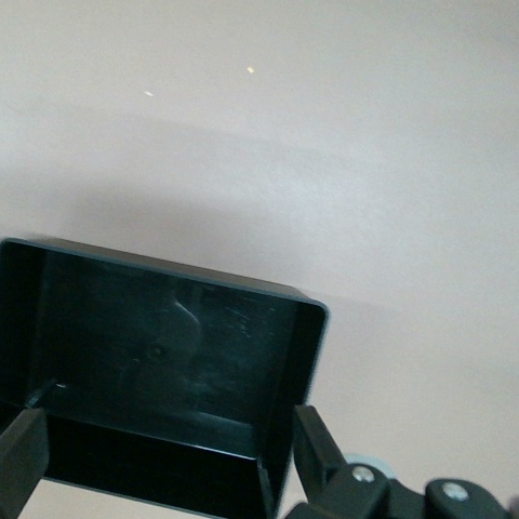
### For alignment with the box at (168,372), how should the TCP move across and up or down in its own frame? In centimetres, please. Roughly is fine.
Go 2 centimetres to the left and 10 centimetres down.

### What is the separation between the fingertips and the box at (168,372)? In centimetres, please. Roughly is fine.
About 32 centimetres straight-line.

